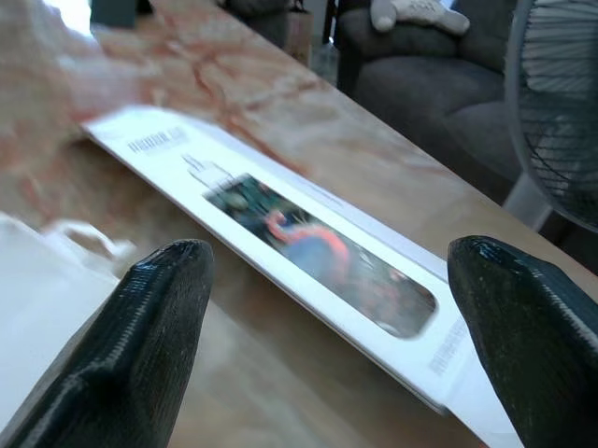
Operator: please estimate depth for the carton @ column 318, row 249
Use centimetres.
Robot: 19.5 centimetres
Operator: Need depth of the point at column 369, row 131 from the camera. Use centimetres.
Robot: 37.6 centimetres
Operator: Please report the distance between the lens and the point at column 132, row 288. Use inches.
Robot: 2.8 inches
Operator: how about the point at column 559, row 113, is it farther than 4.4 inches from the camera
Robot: Yes
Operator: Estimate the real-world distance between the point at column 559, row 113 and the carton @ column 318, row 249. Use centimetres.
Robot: 22.3 centimetres
